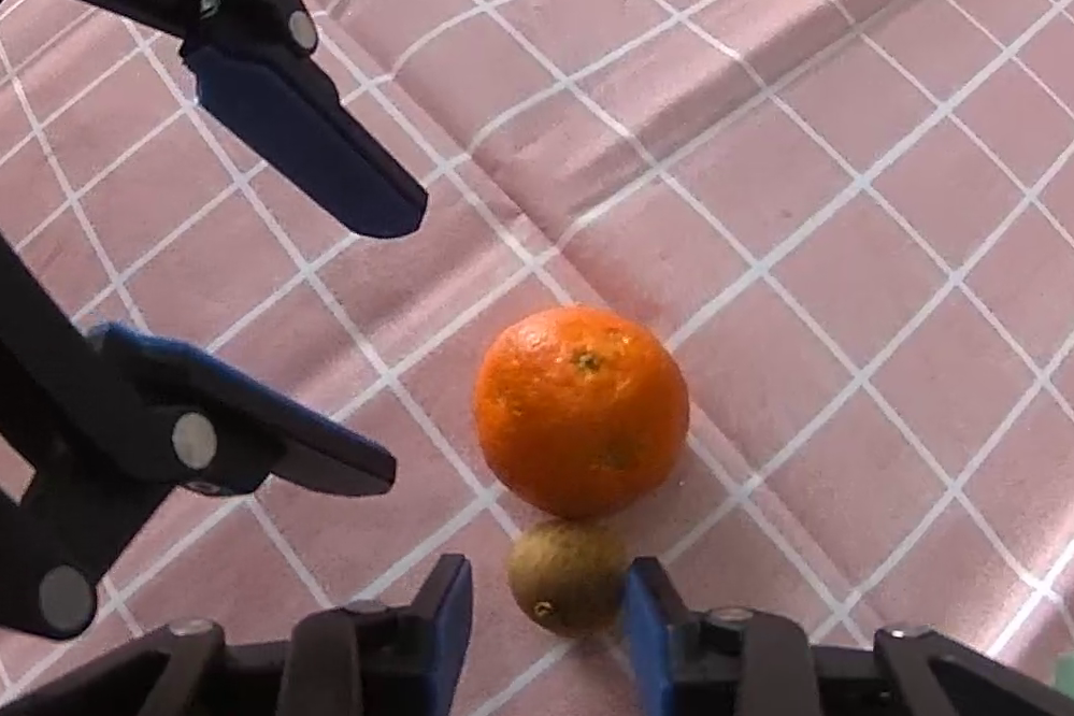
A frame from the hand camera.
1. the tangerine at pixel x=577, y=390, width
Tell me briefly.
To fit around the tangerine at pixel x=577, y=390, the fingers should spread 4.4 centimeters.
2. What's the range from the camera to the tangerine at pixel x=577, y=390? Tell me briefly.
The tangerine at pixel x=577, y=390 sits 15.9 centimeters from the camera.
